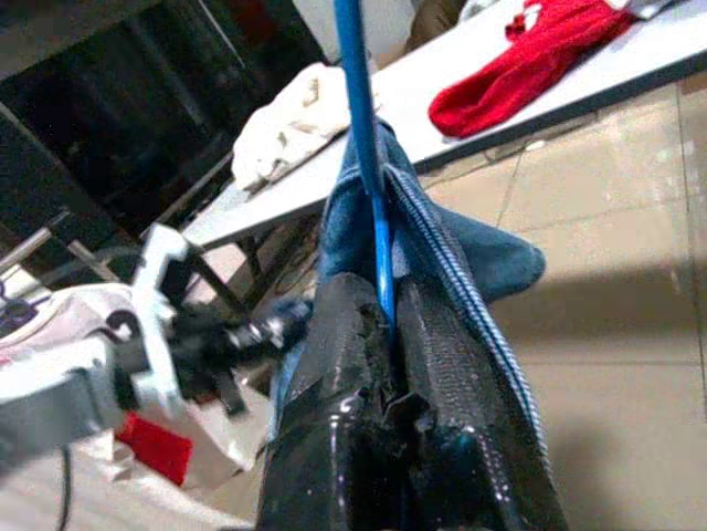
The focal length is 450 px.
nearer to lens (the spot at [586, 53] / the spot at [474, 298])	the spot at [474, 298]
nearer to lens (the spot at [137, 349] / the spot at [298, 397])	the spot at [298, 397]
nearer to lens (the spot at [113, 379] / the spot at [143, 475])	the spot at [113, 379]
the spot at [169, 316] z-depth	11.3 inches
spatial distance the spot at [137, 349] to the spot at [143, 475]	24.5 inches
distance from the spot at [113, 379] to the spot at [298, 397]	10.9 inches
